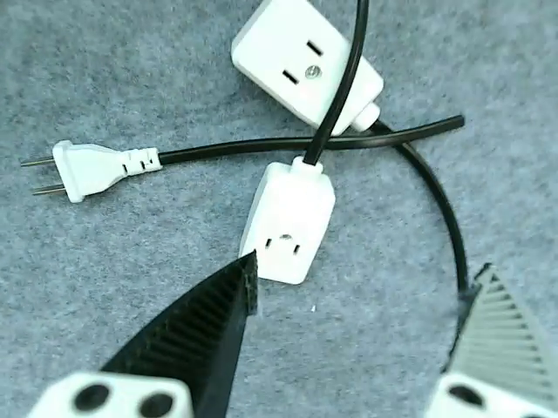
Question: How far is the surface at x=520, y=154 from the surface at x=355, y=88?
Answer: They're about 8.2 cm apart.

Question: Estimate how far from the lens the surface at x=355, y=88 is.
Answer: 13.6 cm or so.

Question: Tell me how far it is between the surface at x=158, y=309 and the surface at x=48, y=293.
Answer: The distance is about 5.3 cm.

